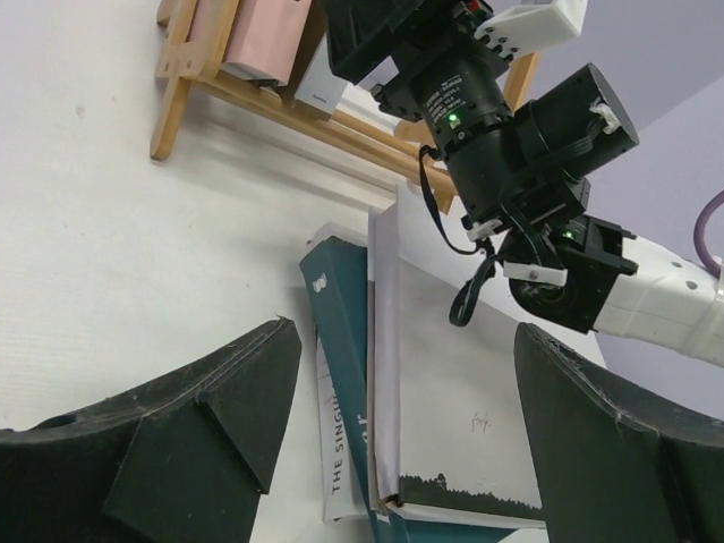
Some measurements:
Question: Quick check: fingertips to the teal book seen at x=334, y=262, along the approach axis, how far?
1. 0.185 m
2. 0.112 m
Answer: 1.

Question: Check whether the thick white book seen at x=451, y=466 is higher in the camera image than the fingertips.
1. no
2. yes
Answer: 1.

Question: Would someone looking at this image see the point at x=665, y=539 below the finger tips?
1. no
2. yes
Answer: 2.

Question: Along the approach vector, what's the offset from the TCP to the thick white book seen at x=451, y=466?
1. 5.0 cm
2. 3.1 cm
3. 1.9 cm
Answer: 2.

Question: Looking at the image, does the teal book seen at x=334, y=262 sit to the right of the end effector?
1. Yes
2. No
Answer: 2.

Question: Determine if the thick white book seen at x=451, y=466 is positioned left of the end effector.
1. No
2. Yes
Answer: 1.

